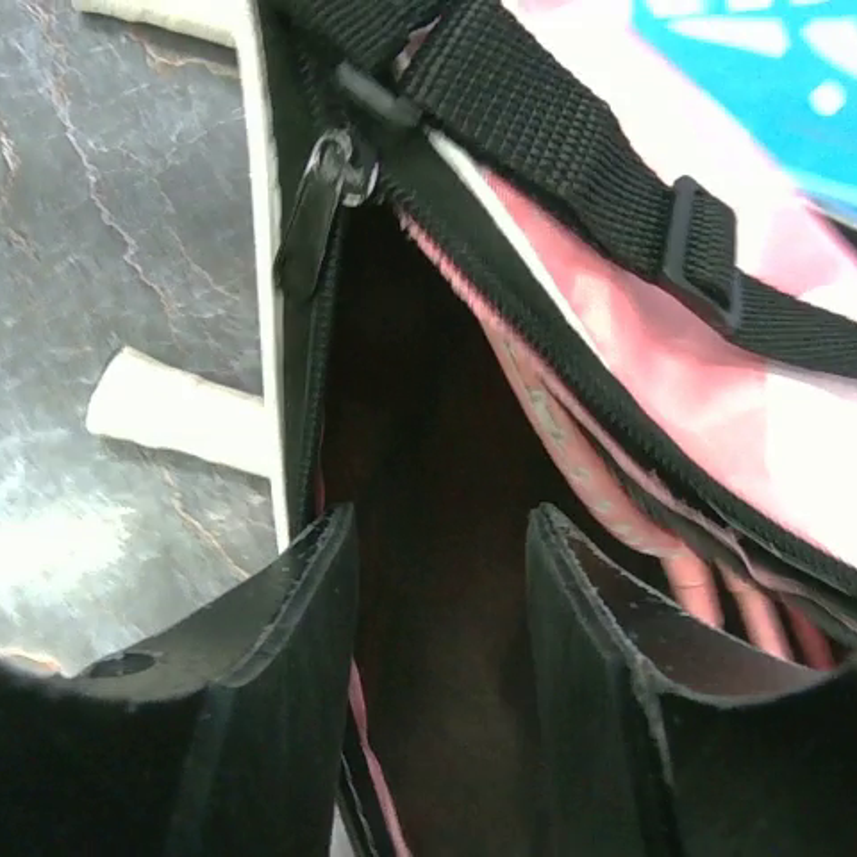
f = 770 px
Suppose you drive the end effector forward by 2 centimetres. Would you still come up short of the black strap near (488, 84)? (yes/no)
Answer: Yes.
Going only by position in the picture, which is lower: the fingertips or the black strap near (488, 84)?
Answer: The fingertips.
